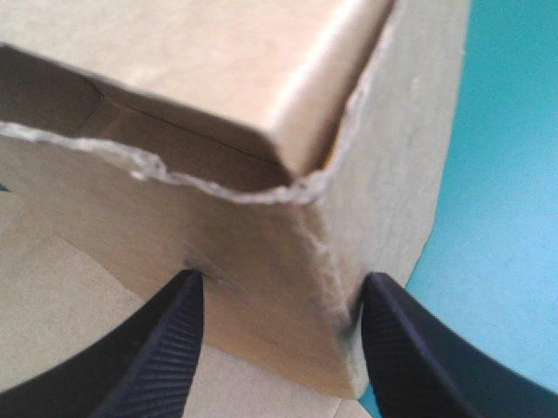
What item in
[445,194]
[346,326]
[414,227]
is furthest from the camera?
[445,194]

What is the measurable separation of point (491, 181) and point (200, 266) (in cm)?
19.1

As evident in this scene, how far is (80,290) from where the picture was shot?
0.950ft

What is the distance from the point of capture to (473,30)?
0.285 metres

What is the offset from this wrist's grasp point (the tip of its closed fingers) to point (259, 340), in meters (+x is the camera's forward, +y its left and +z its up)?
(0.049, 0.009, -0.028)

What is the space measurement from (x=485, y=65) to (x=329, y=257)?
243 mm

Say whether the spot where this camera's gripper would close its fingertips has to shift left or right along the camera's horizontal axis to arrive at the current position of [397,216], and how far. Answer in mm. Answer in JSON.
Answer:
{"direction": "right", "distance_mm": 36}

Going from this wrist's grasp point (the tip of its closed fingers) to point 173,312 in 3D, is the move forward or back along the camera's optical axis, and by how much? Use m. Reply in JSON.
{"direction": "back", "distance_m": 0.029}

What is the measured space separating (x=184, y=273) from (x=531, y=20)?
279 millimetres

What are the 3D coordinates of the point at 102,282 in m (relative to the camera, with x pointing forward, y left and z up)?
(0.287, 0.116, -0.062)

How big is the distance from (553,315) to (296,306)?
16.7 cm

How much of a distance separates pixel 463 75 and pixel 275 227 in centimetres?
24.5

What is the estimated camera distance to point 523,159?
0.243m

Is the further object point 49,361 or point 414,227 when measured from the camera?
point 49,361

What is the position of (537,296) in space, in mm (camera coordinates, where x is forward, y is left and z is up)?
(215, -128, -53)

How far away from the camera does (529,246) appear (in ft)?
0.738

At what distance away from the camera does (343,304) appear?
0.341 feet

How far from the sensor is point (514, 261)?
0.224m

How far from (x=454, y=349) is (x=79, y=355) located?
6.8 cm

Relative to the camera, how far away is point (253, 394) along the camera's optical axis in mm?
231

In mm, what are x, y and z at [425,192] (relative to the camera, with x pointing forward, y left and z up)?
(176, -60, -2)

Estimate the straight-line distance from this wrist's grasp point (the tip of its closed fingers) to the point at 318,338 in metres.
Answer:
0.017

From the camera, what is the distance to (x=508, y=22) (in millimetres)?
280

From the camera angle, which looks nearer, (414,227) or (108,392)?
(108,392)

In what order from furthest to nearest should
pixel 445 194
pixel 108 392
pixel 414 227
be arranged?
pixel 445 194 > pixel 414 227 > pixel 108 392

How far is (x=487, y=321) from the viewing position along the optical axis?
0.216 meters

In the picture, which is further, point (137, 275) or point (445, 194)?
point (445, 194)
